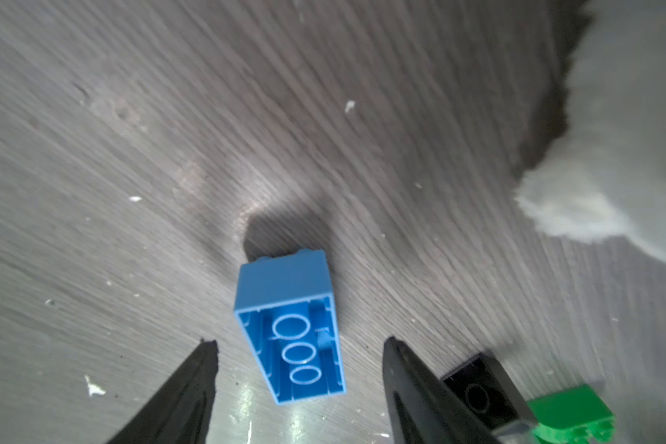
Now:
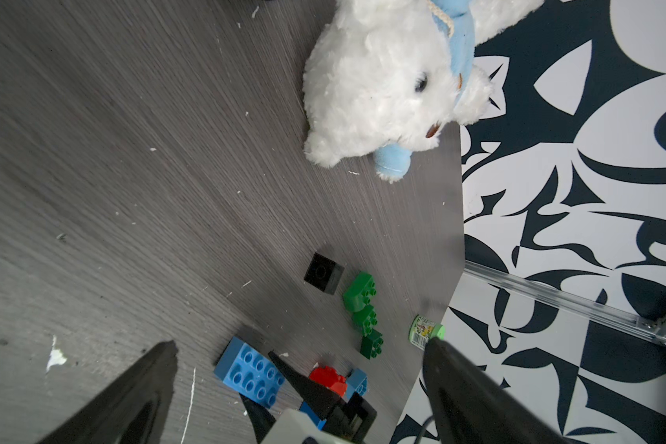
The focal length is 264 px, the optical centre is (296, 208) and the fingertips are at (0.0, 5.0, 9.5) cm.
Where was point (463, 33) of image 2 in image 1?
out of view
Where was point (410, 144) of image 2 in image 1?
out of view
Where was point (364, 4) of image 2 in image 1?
out of view
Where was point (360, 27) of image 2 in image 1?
out of view
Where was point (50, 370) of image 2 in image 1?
[93, 396]
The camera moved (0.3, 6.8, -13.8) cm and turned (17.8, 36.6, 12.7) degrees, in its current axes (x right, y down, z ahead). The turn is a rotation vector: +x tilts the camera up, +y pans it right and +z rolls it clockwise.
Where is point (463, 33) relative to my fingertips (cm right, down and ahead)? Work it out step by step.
Same point in image 1: out of view, so can't triangulate
Depth ≈ 22.1 cm
Right of the camera ≈ 14.0 cm
Down from the camera ≈ -13.7 cm
Offset = (right, down, depth) − fingertips = (14.0, -13.7, 22.1) − (0.0, 5.0, 9.5) = (14.0, -18.7, 12.6) cm
If I closed now, would that point be between the fingertips? no
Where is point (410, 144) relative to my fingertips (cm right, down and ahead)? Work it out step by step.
Same point in image 1: out of view, so can't triangulate
Depth ≈ 21.7 cm
Right of the camera ≈ 9.3 cm
Down from the camera ≈ -4.9 cm
Offset = (right, down, depth) − fingertips = (9.3, -4.9, 21.7) − (0.0, 5.0, 9.5) = (9.3, -9.9, 12.2) cm
If I closed now, would that point be between the fingertips? no
